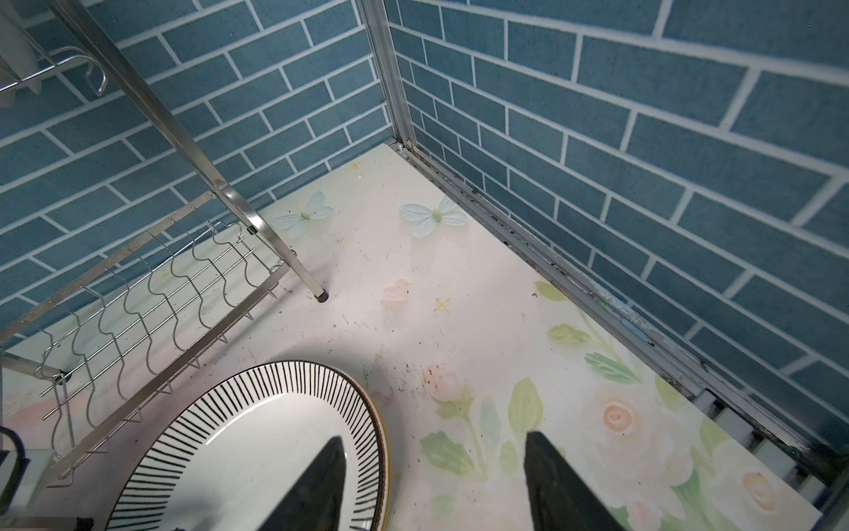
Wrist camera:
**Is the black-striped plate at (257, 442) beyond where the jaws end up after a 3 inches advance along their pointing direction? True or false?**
True.

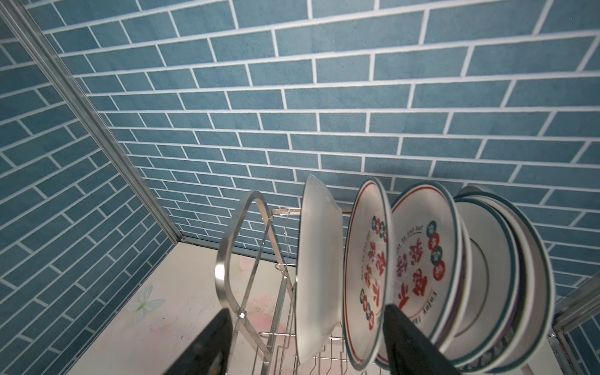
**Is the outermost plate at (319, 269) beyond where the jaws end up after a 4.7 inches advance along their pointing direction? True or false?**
False.

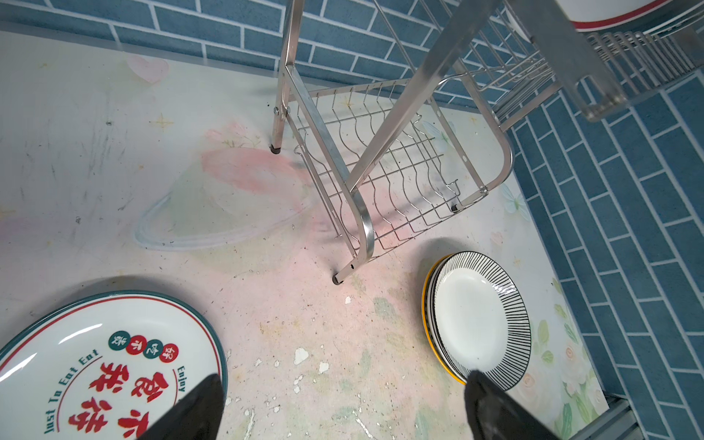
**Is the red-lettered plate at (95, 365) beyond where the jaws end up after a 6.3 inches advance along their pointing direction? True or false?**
False.

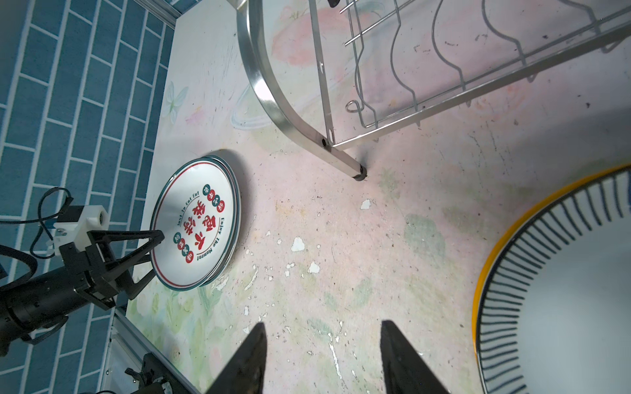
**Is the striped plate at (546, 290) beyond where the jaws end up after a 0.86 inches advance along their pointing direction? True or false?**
True.

